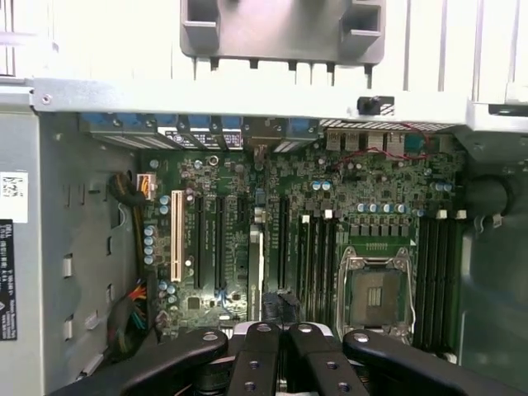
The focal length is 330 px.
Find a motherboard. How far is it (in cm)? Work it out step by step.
Location: (312, 226)
Edges: (144, 231), (426, 236)
Size in the image = √((426 - 144)² + (236 - 231)²) = 282 px
True size ≈ 27.9 cm
Depth = focal length × true size / size in the image = 330 × 27.9 / 282 = 32.6 cm
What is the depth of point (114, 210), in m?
0.264
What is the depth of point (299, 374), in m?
0.092
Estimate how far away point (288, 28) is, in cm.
32.7
